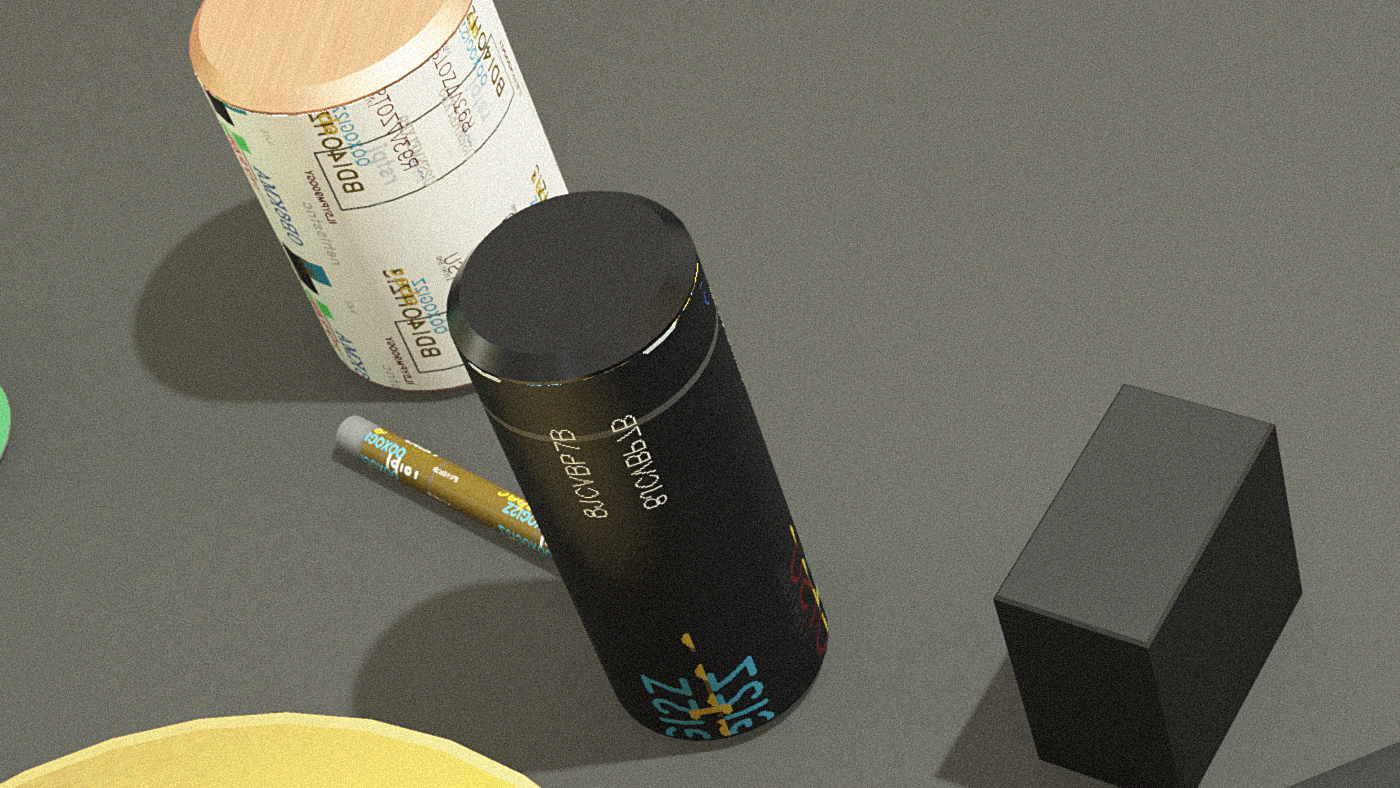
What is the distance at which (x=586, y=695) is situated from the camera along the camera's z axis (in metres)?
0.699

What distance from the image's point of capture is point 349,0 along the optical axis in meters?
0.716

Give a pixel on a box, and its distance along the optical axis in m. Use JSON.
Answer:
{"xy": [1152, 591], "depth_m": 0.602}

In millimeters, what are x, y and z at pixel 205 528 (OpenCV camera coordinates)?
(-128, 35, 766)

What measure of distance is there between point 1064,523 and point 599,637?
4.35 inches

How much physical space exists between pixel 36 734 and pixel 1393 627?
33.0cm

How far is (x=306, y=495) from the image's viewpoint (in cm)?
76.5

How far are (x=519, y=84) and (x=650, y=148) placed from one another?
3.34 inches

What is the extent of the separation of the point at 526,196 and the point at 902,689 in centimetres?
16.4

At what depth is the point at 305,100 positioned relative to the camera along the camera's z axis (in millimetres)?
699

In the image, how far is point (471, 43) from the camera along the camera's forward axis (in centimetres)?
71.3

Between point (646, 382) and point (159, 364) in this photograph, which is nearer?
point (646, 382)

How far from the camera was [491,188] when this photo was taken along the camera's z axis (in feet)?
2.411

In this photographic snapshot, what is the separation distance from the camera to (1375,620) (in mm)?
658

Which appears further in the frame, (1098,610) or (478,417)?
(478,417)

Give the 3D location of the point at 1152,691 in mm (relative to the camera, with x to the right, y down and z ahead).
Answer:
(93, 61, 606)

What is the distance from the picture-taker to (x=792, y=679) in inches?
26.47

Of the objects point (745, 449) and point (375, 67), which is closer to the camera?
point (745, 449)
